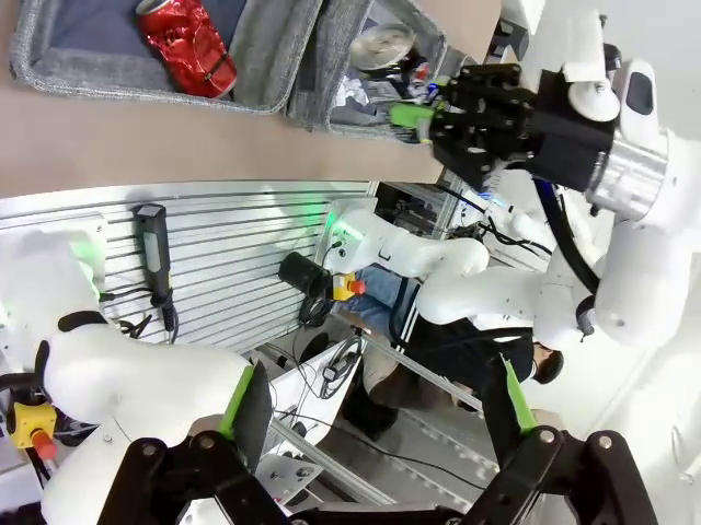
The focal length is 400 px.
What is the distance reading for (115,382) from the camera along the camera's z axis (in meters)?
0.32

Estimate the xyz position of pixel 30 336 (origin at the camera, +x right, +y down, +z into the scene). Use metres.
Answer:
(-0.351, 0.072, 0.322)

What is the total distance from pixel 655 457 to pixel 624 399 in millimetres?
1231

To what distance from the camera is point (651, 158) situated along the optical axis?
0.23 meters

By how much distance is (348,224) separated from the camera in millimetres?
1033

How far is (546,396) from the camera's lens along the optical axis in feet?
11.52

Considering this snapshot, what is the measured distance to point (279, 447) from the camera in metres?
1.16

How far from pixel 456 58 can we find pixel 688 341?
2961 mm

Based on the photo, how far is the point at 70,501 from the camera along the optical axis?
201 mm

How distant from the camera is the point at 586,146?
250 millimetres

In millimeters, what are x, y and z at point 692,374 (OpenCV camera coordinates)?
(2299, 715, 1931)

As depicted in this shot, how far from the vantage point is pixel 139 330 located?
633mm

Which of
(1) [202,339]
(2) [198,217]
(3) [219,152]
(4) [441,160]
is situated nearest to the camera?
(4) [441,160]

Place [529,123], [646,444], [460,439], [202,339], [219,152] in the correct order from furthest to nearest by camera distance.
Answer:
[460,439] > [646,444] > [202,339] > [219,152] > [529,123]

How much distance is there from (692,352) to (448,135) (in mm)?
3043

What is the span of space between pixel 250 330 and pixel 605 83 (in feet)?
3.05

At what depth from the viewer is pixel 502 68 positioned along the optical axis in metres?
0.31

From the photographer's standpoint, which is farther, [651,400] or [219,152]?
[651,400]

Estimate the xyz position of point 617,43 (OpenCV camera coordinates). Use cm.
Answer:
(230.8, -200.1, 254.1)

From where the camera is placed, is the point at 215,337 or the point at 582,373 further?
the point at 582,373

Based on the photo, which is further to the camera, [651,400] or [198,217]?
[651,400]

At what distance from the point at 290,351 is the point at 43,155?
99.1cm

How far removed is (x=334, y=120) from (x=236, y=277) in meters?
0.41
